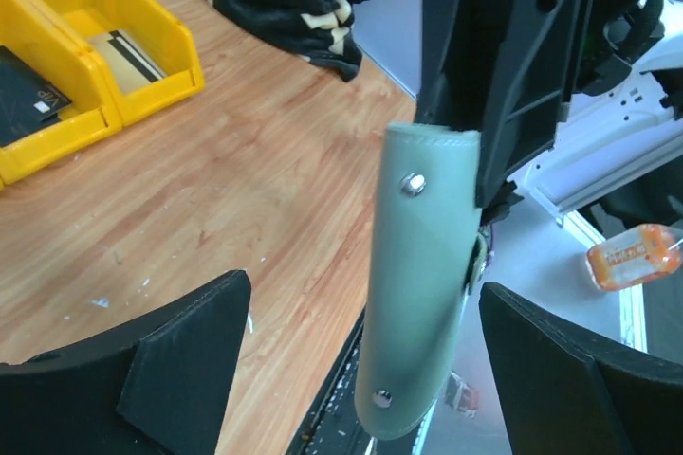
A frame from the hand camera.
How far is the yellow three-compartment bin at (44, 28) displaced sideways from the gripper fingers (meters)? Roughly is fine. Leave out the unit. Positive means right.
-0.30

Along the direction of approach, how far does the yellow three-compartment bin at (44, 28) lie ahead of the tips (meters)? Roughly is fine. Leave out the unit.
0.30

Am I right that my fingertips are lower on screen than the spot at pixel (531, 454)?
no

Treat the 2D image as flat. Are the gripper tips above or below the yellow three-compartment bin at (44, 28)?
below

